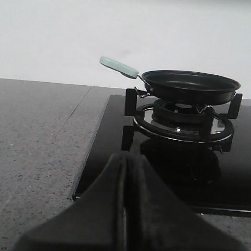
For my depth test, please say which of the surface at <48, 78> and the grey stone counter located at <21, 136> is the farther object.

It's the surface at <48, 78>.

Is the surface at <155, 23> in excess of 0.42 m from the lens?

yes

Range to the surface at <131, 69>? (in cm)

The depth is 39.9 cm.

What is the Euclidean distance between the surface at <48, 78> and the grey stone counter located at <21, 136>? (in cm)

38.1 cm

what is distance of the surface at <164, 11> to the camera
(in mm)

That's 656 mm.

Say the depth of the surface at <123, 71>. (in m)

Maybe 0.395 m.

